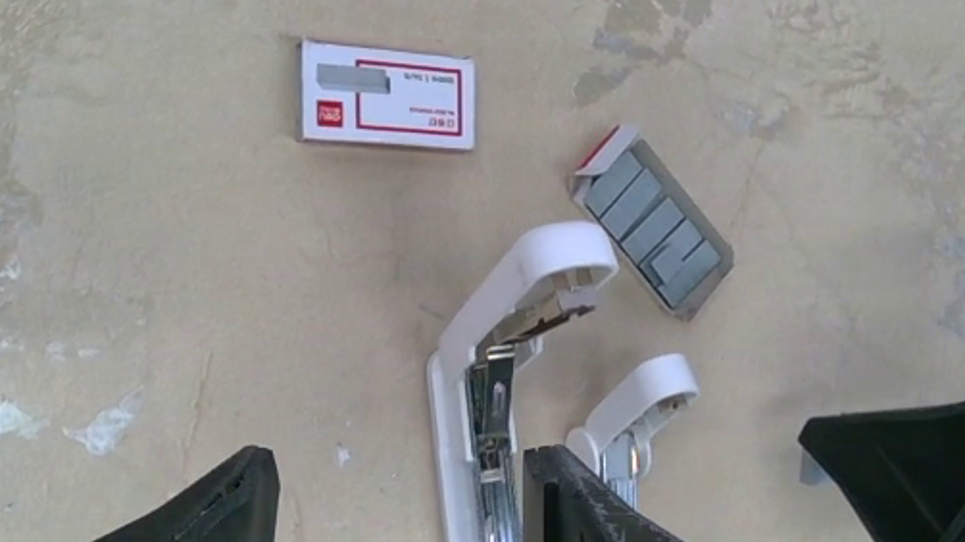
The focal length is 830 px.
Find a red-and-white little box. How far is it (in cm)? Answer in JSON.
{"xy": [387, 97], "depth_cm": 31.7}
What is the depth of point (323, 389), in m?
0.32
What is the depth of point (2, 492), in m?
0.28
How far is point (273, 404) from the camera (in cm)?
31.5
